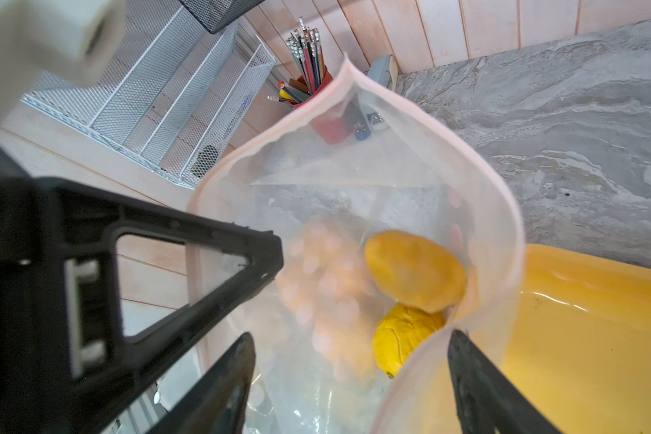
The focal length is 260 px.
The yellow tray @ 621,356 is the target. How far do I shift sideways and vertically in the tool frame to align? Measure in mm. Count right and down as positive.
[221, 115]
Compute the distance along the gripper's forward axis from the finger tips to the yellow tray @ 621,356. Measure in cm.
7.7
